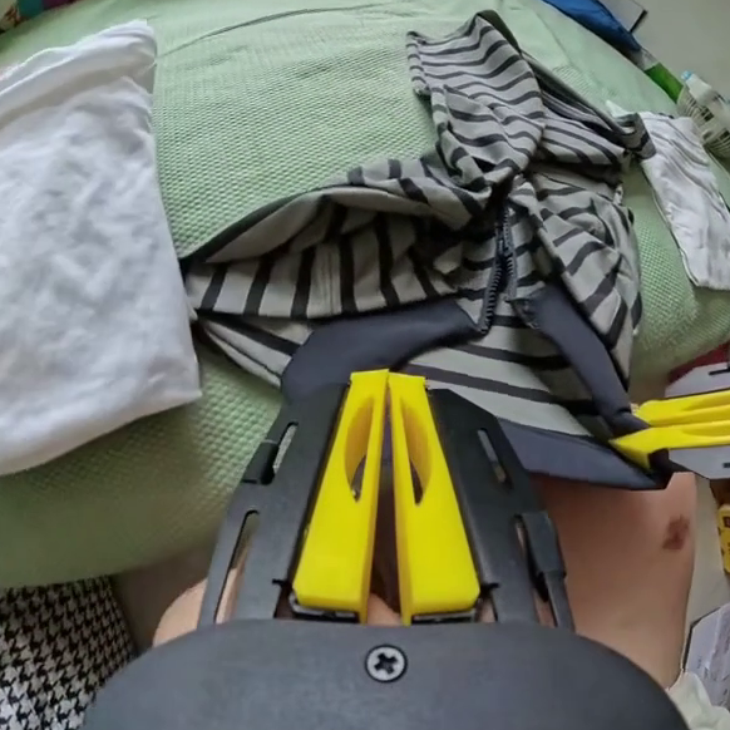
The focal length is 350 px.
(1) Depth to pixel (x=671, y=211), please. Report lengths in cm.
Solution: About 45.2 centimetres
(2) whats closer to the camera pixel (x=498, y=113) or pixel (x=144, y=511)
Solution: Pixel (x=144, y=511)
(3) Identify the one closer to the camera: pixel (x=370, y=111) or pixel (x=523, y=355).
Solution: Pixel (x=523, y=355)
